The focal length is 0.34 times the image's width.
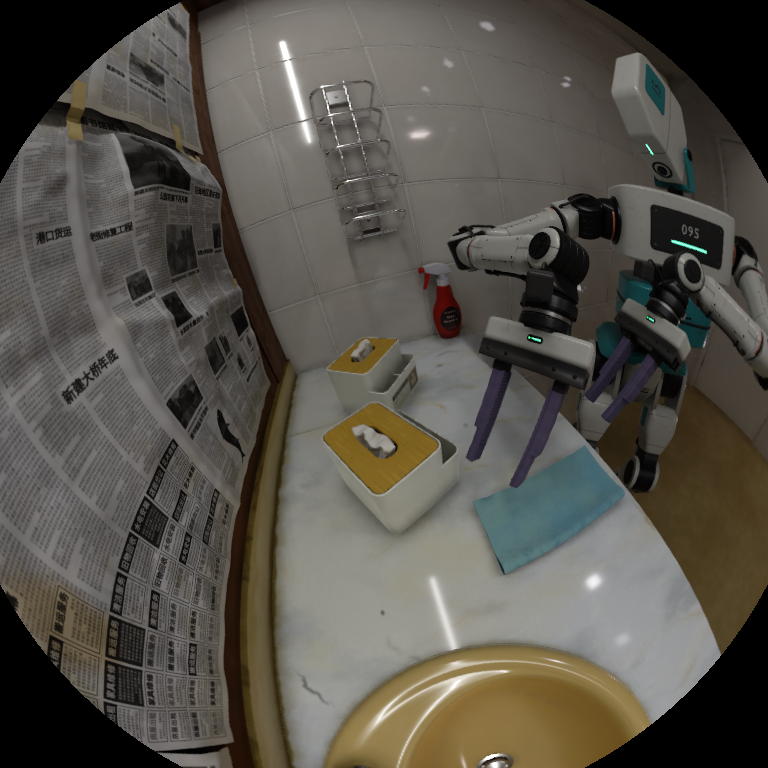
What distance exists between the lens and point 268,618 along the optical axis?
0.226m

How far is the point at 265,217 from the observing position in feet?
1.749

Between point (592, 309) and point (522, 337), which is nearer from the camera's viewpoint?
point (522, 337)

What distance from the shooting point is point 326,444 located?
34.6 centimetres

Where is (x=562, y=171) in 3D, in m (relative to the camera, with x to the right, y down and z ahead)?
(0.625, -0.745, 0.541)

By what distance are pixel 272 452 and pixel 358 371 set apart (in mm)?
232

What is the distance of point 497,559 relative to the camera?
0.848 ft

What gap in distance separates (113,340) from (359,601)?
405 millimetres

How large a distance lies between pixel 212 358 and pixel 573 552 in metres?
0.574

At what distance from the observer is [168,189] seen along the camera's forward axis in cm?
18.4

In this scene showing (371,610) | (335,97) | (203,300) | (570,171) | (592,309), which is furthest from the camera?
(592,309)

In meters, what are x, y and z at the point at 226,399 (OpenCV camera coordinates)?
(-0.241, 0.024, 0.349)

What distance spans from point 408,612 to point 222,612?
0.219m

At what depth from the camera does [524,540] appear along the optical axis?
0.265 m

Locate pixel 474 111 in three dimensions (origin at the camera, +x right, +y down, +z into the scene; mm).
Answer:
(264, -796, 427)

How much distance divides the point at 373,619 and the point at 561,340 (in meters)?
0.385

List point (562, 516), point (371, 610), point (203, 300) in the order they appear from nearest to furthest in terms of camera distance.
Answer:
point (371, 610), point (562, 516), point (203, 300)

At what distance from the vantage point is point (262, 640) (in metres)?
0.188

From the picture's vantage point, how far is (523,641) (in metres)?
0.160

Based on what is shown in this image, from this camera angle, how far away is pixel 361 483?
282 millimetres

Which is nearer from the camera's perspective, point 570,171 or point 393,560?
point 393,560

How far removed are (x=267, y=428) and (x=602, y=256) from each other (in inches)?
53.01
